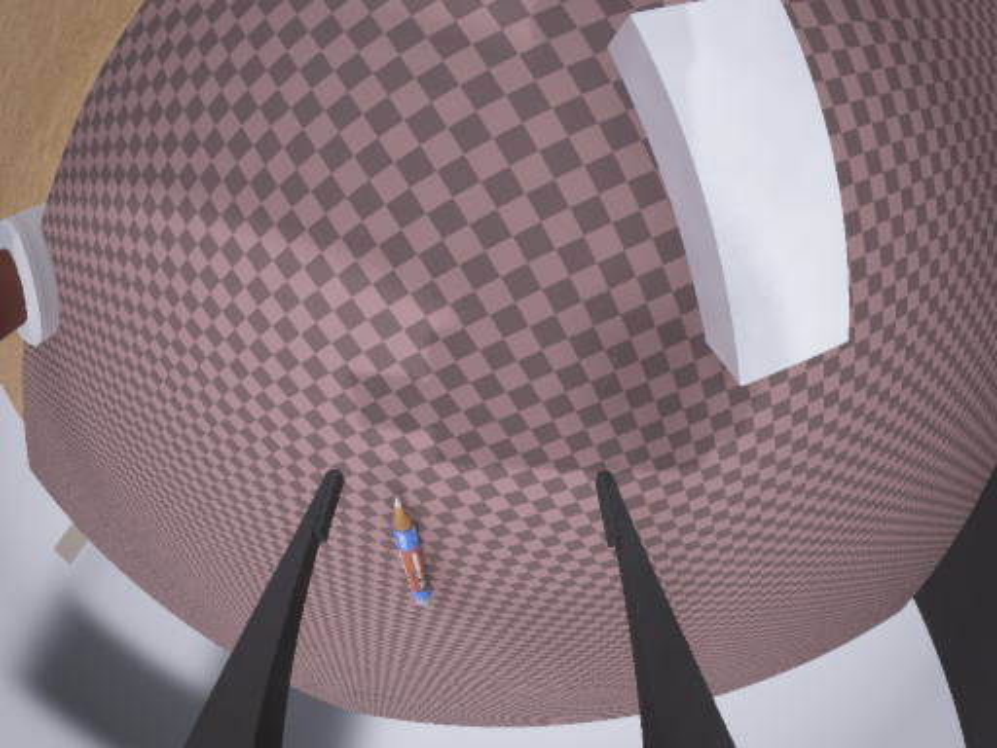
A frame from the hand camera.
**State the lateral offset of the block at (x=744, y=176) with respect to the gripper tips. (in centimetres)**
6.4 to the right

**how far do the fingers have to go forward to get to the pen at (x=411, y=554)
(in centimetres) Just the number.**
0.7

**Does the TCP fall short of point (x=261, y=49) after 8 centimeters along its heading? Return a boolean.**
false

